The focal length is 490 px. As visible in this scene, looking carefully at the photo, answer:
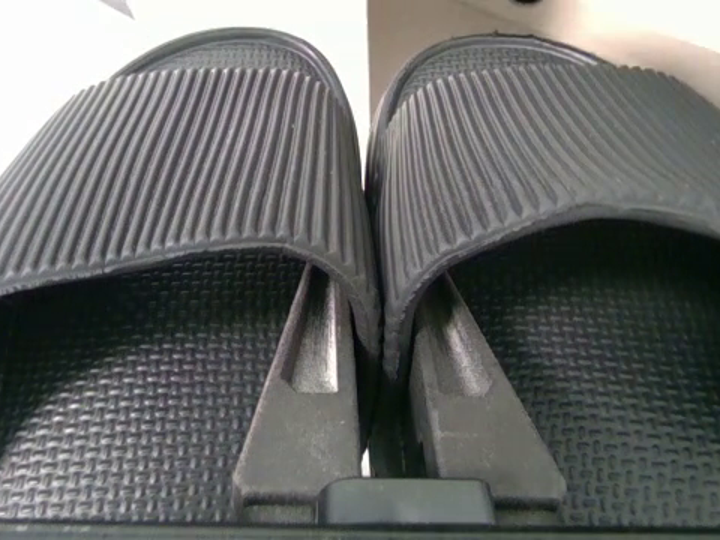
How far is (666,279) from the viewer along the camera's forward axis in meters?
0.109

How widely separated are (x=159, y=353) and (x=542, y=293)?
82 millimetres

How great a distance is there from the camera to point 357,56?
0.373 metres

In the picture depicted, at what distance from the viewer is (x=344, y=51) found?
0.375 meters

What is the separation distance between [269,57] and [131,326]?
78 mm

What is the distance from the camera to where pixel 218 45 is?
135mm

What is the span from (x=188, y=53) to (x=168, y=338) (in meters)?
0.081

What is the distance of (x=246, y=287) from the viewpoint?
0.107 meters

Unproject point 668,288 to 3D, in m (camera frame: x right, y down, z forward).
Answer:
(0.066, 0.004, 0.108)

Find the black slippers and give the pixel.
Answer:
(234,195)

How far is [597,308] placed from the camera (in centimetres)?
10.6

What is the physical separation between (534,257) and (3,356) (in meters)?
0.112

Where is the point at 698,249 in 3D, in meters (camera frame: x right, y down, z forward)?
(0.075, -0.005, 0.113)

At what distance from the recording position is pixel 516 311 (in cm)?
10.7

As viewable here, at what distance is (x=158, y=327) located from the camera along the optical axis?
10.2 centimetres
